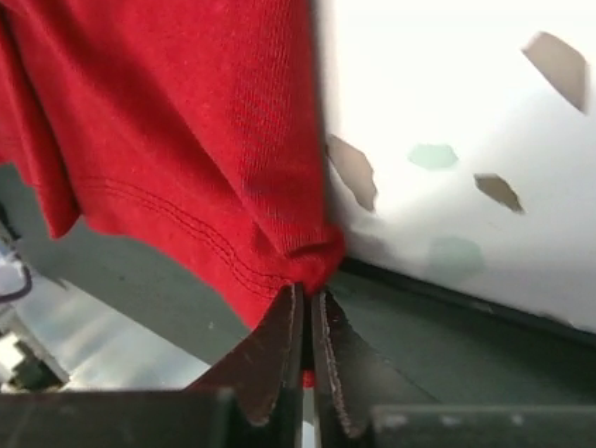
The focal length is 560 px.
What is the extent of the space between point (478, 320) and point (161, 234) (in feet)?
0.374

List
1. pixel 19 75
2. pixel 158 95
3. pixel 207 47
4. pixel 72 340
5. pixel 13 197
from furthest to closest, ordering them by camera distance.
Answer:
1. pixel 72 340
2. pixel 13 197
3. pixel 19 75
4. pixel 158 95
5. pixel 207 47

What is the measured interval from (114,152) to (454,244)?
0.121m

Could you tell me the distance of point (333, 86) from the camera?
4.49 inches

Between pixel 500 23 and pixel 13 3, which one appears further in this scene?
pixel 13 3

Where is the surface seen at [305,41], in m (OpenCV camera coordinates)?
(0.001, -0.036, 0.109)

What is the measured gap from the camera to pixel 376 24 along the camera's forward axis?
97 mm

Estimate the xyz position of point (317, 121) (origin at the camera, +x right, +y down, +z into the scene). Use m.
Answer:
(0.004, -0.023, 0.124)

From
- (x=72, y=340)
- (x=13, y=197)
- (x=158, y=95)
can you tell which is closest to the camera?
(x=158, y=95)

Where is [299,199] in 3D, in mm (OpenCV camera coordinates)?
(0, -6, 130)

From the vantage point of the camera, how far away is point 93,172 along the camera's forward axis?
21.0 centimetres

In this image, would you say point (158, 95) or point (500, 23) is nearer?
point (500, 23)

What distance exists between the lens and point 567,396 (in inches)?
4.90

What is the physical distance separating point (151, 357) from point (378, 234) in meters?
0.273

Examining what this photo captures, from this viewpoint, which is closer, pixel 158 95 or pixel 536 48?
pixel 536 48

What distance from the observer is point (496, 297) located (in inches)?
4.84

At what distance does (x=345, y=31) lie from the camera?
4.06 inches

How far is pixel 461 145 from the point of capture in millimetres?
102

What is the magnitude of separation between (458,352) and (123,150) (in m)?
0.122

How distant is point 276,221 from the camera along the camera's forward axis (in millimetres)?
131

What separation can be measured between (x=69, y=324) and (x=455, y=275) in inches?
18.31

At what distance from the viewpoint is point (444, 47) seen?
0.300 ft

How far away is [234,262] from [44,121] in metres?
0.105
